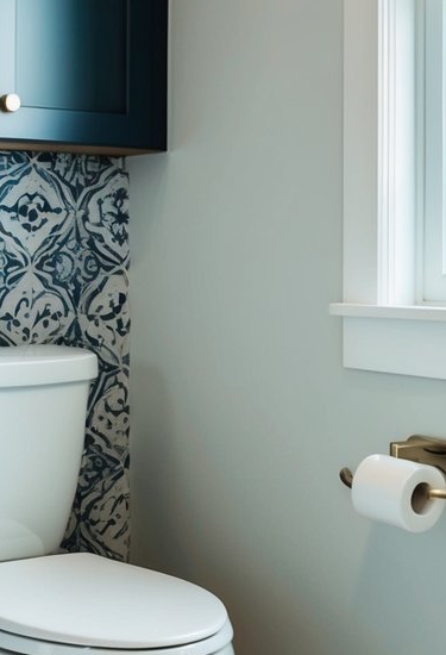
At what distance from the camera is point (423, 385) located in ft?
6.15

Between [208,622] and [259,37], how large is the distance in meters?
1.04

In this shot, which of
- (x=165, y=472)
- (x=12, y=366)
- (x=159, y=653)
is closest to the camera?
(x=159, y=653)

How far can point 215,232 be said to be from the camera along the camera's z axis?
2321 millimetres

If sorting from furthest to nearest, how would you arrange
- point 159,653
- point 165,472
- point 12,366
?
point 165,472 > point 12,366 > point 159,653

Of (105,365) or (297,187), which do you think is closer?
(297,187)

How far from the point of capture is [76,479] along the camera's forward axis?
7.33 feet

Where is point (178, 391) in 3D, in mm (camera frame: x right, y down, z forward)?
(-92, 129, 2466)

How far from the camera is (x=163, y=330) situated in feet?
8.21

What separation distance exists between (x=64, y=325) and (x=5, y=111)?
0.52m

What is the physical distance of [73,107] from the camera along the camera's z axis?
2.29 metres

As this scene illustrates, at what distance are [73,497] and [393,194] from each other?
0.84 metres

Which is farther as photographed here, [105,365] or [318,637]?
[105,365]

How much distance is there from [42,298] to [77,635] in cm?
94

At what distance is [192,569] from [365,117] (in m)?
1.02

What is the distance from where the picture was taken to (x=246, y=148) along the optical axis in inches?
87.5

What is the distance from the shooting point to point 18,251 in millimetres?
2436

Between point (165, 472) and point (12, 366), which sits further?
point (165, 472)

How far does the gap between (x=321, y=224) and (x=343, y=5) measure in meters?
0.37

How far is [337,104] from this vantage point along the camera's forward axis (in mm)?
1995

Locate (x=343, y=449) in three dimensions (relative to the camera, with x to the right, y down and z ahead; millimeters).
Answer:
(200, 201, 2046)

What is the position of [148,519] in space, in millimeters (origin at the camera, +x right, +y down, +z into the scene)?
(-163, 407, 2587)

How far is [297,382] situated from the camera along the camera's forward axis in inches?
84.1
